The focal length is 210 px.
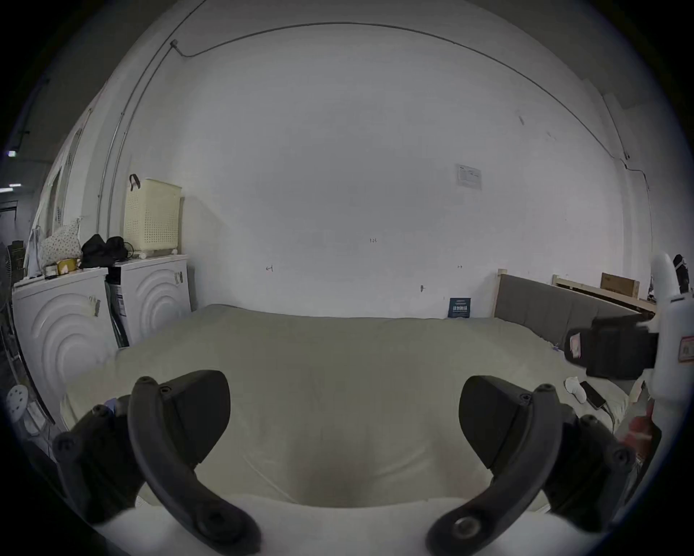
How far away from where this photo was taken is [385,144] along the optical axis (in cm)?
112.8

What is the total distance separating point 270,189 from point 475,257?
145.1 cm

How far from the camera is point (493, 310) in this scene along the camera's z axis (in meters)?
1.272

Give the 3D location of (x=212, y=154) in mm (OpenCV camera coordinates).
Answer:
(-984, -912, 1104)

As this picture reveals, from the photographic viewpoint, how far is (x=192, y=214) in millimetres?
1171

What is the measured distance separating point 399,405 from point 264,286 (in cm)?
107.0

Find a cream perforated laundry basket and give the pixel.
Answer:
(151, 218)

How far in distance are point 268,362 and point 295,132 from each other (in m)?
1.335

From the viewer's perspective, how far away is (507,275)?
112.0 centimetres

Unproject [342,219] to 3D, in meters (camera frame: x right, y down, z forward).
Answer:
(-0.032, -0.355, 1.202)

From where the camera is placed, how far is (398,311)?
129.4cm

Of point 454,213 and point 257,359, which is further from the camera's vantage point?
point 454,213

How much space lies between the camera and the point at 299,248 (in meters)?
1.227

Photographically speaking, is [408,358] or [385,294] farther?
[385,294]

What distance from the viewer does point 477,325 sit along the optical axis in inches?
41.44

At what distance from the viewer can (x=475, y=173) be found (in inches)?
45.62

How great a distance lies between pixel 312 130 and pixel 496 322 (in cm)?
171.0
